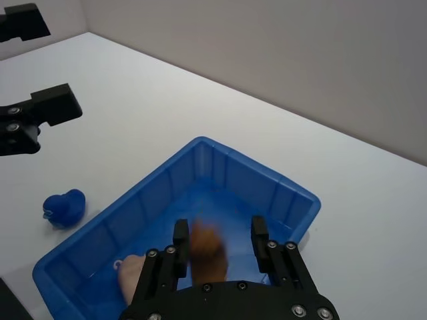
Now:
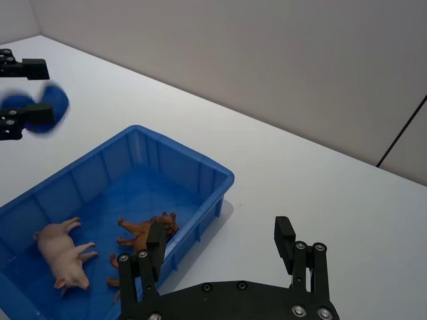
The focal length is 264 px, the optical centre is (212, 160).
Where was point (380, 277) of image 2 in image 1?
out of view
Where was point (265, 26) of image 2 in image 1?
[346, 20]
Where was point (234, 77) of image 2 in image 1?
[299, 78]
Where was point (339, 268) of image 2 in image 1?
out of view
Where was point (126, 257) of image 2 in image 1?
on the gripper
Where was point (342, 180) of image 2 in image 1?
out of view
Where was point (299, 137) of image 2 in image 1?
[374, 147]
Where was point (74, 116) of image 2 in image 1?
[128, 120]
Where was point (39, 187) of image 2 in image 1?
[109, 210]
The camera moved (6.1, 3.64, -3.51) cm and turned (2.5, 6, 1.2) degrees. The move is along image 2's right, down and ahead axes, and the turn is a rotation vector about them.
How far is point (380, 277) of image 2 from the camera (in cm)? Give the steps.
In image 1: out of view, so can't triangulate
Estimated depth ≈ 32.3 cm
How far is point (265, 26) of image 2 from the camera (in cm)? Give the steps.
In image 1: (346, 20)
Lens distortion: small
With the camera's turn undone = (346, 20) rotated by (-2.5, -6, -1.2) degrees = (308, 38)
Shift in x = 308 − 265 = 43 px
Pixels from centre = 308 − 212 = 96 px
Depth = (focal length × move right − pixels from centre × move ahead) ÷ shift = (264 × 6.1 − 96 × (-3.51)) ÷ 43 = (1610.4 − (-336.96)) ÷ 43 = 1947.36 ÷ 43 = 45.3 cm
